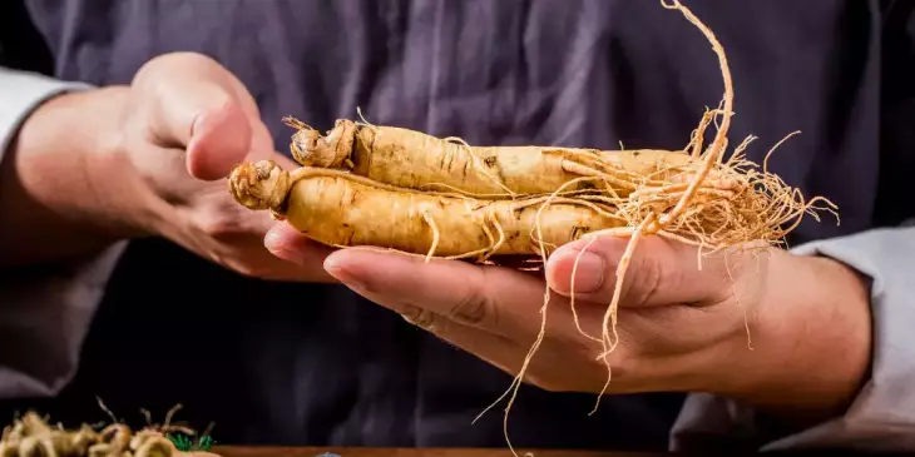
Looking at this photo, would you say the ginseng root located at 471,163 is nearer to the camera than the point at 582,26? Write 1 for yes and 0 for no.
1
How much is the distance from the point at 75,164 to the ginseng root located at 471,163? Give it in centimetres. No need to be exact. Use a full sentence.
The point at 75,164 and the ginseng root located at 471,163 are 16 centimetres apart.
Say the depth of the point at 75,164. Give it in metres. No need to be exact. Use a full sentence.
The point at 75,164 has a depth from the camera of 0.51 metres.
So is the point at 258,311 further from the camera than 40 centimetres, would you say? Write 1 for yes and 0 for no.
1
